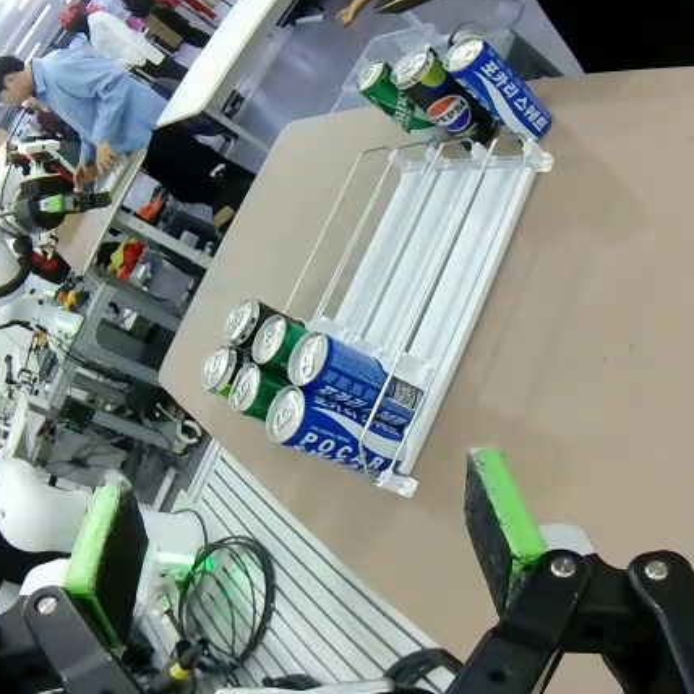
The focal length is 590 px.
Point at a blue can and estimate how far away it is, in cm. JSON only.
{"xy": [328, 368], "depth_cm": 50.5}
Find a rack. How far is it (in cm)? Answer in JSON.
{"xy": [406, 308], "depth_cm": 66.0}
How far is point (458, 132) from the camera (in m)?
0.66
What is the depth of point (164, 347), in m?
3.07
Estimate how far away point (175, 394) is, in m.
1.04
